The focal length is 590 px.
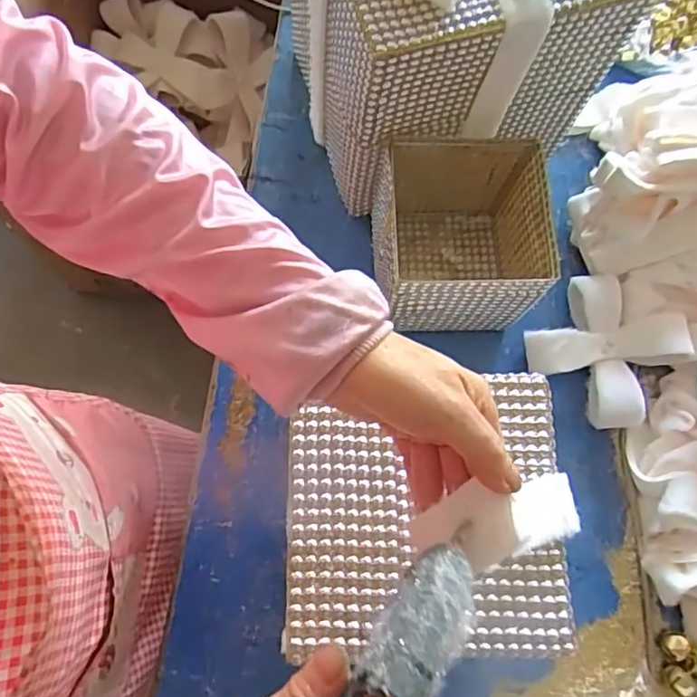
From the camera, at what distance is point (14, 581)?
0.31 m

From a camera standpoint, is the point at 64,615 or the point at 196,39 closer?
the point at 64,615

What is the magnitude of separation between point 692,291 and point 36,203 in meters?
0.70

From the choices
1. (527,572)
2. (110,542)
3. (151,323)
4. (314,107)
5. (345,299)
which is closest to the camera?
(345,299)

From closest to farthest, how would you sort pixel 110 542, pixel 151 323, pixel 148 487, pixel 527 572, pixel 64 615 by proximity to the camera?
pixel 64 615 → pixel 527 572 → pixel 110 542 → pixel 148 487 → pixel 151 323

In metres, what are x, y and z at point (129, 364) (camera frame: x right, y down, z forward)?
(-0.533, 0.039, 1.420)

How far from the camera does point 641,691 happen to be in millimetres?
601

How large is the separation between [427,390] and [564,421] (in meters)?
0.48

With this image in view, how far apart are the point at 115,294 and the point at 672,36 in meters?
1.22

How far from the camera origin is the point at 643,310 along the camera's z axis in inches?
27.66

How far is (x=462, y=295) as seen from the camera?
58.7cm

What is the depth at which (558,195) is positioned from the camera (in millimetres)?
806

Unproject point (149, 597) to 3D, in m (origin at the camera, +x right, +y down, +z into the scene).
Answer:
(-0.224, 0.280, 0.654)

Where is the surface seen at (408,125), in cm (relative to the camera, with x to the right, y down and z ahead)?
(6.1, -22.8, 60.5)

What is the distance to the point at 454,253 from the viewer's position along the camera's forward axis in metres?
0.74

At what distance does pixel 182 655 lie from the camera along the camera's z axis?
57.6 cm

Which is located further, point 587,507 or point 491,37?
point 587,507

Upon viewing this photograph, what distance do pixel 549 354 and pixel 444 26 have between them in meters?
0.36

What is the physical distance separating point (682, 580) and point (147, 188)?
623mm

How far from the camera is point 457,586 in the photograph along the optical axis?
269 millimetres

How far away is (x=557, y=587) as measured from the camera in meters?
0.43

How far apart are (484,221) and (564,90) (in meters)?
0.17

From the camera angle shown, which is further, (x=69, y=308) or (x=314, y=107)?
(x=69, y=308)
